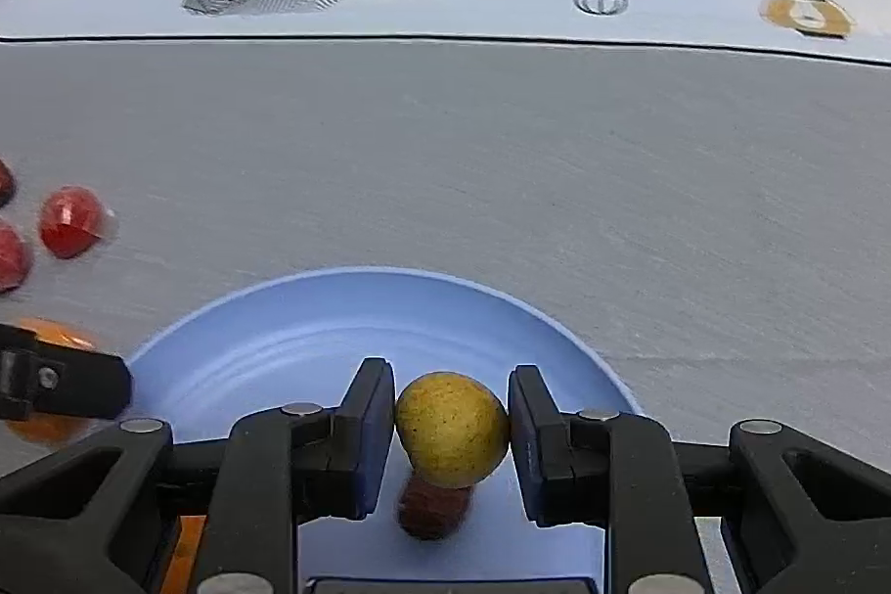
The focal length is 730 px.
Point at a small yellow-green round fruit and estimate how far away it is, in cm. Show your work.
Location: (450, 420)
Endpoints: (436, 373), (471, 485)
Size in pixels = √((471 - 436)² + (485 - 373)²) = 117 px
True size ≈ 2.2 cm
Distance = focal length × true size / size in pixels = 730 × 2.2 / 117 = 13.7 cm
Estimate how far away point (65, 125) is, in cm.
37.9
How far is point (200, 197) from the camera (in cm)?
33.5
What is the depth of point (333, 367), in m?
0.258
